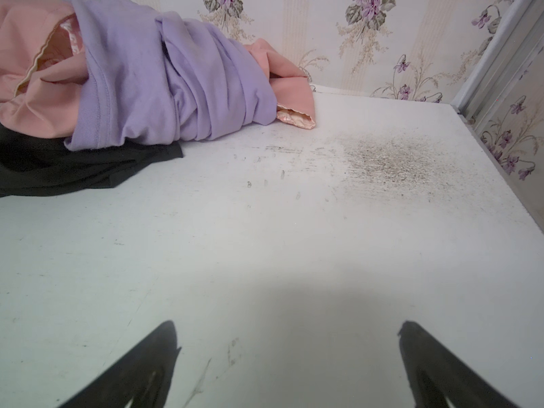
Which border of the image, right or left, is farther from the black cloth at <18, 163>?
Right
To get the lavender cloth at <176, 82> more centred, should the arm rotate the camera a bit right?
No
